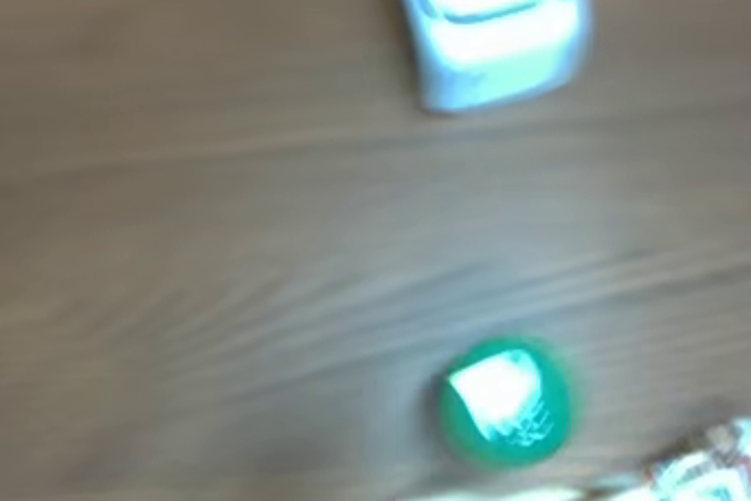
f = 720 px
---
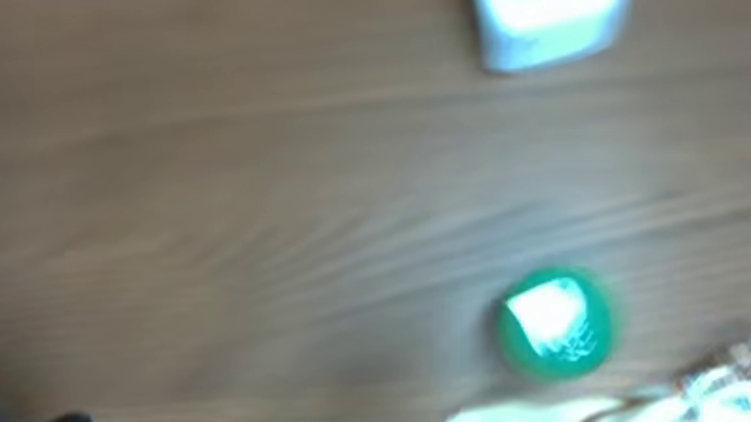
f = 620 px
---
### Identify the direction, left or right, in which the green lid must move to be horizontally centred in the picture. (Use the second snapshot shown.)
left

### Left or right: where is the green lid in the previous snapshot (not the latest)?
right

